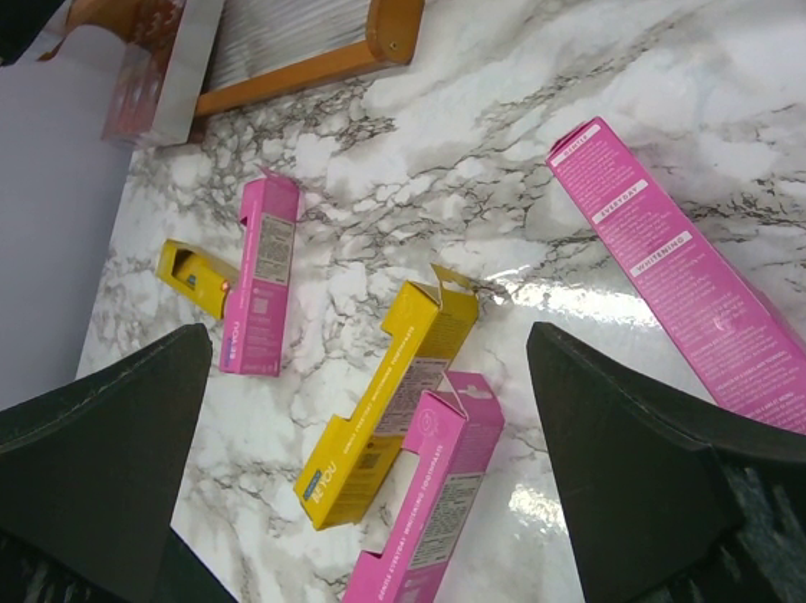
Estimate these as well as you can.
How far should you strafe to line up with the pink carton @ <737, 343>? Reply in plain English.
Just about 13.2 cm right.
I need to know whether the long magenta-pink carton @ <256, 305> is less than 60 cm from the hand's fingertips.
yes
What distance is the pink carton @ <737, 343> from the camera at? Reply in plain English.
Maybe 20.1 cm.
